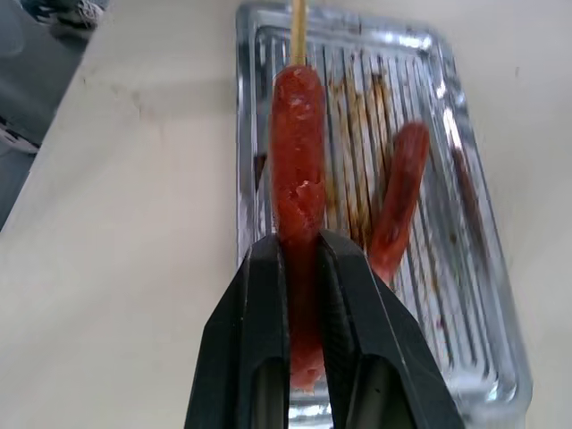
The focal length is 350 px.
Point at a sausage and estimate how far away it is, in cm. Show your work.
Location: (390, 237)
Edges: (384, 199), (415, 206)
Span in pixels = sqrt((415 - 384)**2 + (206 - 199)**2) = 32 px
True span ~ 1.6 cm
Depth = focal length * true span / span in pixels = 350 * 1.6 / 32 = 17.5 cm
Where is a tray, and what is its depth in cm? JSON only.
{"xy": [388, 75], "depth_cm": 22.4}
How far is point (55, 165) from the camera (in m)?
0.166
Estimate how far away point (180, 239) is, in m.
0.172
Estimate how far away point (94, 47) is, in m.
0.184
